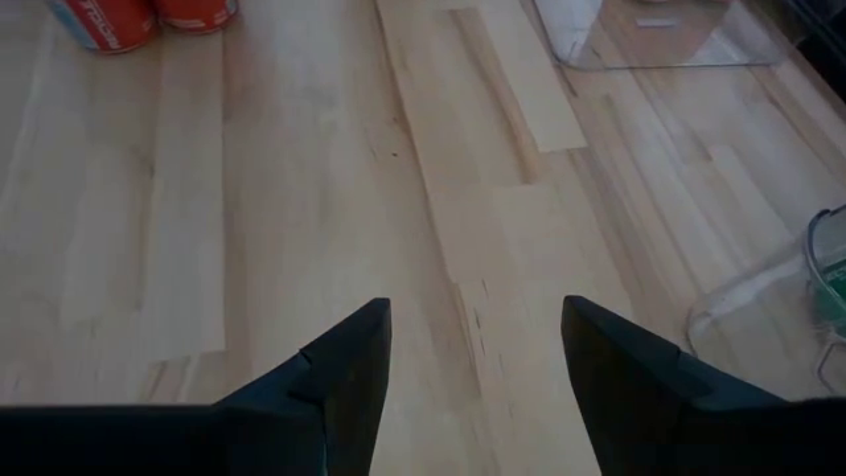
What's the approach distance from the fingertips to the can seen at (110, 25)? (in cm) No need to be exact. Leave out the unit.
27
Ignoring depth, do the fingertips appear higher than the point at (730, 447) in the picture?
yes
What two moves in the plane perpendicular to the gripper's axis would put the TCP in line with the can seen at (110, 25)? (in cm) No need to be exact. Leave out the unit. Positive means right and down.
[-25, -10]
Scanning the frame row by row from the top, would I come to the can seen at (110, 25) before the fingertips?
yes
